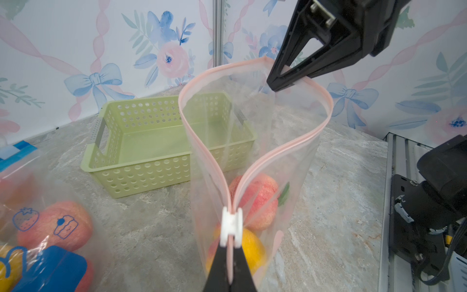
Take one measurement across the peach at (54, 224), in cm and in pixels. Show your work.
True size ≈ 4.5 cm
Edges: (54, 245), (56, 202)
Size in the image = √((56 − 54)² + (245 − 202)²) = 43 px
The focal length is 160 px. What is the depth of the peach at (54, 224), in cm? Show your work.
Depth = focal length × true size ÷ size in the image = 160 × 4.5 ÷ 43 = 16.7 cm
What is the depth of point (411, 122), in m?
0.472
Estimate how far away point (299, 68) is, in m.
0.158
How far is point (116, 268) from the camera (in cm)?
22.5
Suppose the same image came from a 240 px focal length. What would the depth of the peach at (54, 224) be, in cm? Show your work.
Depth = focal length × true size ÷ size in the image = 240 × 4.5 ÷ 43 = 25.1 cm
